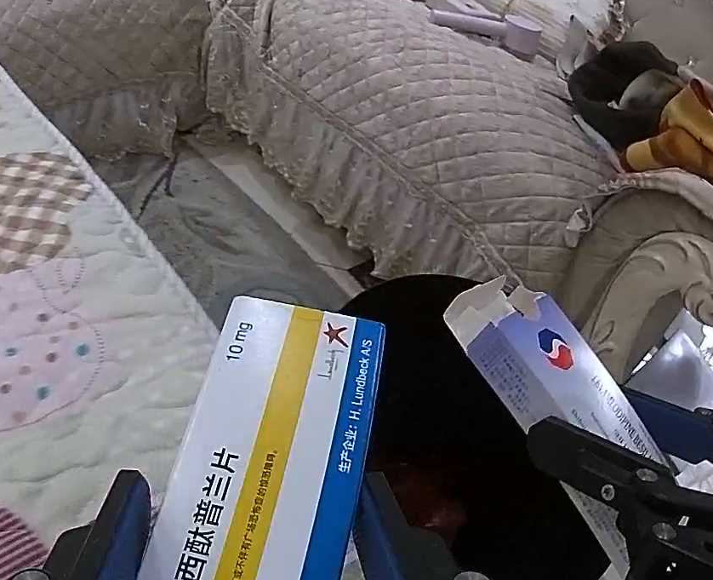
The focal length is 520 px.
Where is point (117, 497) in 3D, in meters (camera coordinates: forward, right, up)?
(0.093, -0.048, -0.042)

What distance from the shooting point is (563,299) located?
2.269ft

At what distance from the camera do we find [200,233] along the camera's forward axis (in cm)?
95.4

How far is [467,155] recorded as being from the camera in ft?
2.326

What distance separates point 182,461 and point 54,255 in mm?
175

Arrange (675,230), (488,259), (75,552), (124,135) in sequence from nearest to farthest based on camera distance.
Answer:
1. (75,552)
2. (675,230)
3. (488,259)
4. (124,135)

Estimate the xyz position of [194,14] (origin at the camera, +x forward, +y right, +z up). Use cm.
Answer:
(94.8, -30.2, 58.5)

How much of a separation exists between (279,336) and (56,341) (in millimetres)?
131

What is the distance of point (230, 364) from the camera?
123 millimetres

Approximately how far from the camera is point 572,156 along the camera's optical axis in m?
0.692

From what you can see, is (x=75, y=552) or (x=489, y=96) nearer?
(x=75, y=552)

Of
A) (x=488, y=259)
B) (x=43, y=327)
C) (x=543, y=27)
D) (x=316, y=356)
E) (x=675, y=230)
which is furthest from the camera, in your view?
(x=543, y=27)

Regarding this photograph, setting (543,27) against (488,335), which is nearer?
(488,335)

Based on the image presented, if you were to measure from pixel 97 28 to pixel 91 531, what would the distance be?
101.2 centimetres

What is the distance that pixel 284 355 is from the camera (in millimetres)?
127

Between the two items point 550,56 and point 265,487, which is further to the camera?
point 550,56

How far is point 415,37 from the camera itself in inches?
31.16

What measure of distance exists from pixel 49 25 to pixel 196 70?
340 millimetres

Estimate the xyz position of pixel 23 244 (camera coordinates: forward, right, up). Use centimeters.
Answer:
(22.9, -16.8, 2.9)

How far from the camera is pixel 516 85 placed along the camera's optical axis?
753 mm

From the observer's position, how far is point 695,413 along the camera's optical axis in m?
0.174

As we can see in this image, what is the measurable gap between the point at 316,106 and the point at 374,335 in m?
0.834

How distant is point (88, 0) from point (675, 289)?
1.051m
